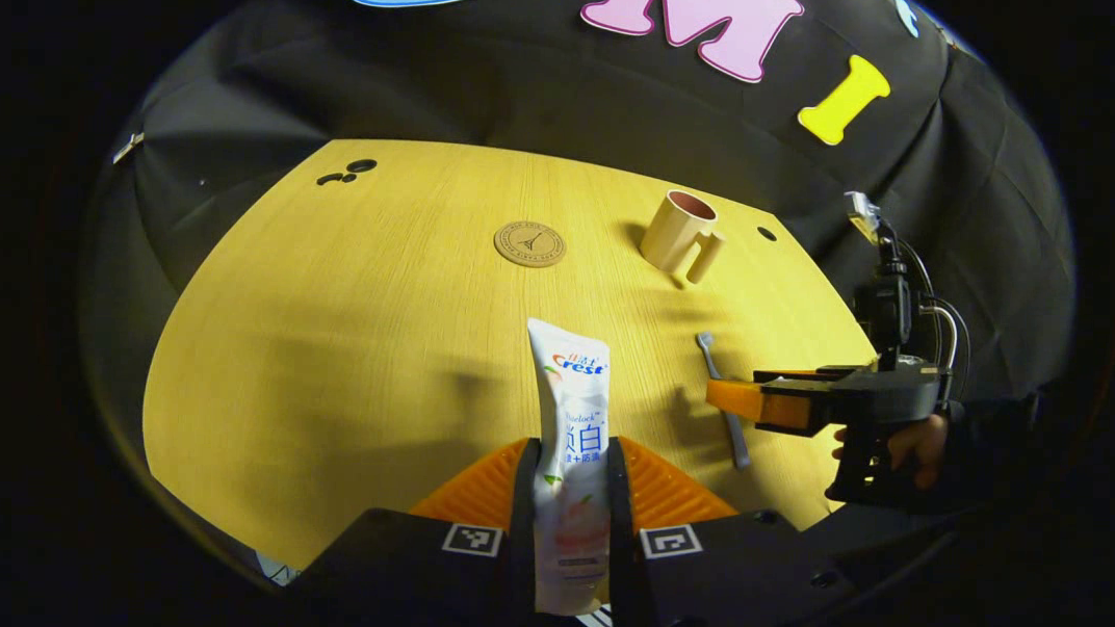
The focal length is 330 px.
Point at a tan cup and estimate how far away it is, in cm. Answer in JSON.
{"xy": [681, 226], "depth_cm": 39.3}
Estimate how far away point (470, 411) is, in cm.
24.4
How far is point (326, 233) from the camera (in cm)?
31.9
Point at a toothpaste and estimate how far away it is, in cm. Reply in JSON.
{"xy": [570, 356], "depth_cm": 13.6}
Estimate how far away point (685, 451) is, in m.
0.265
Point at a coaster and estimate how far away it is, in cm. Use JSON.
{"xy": [528, 241], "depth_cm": 40.6}
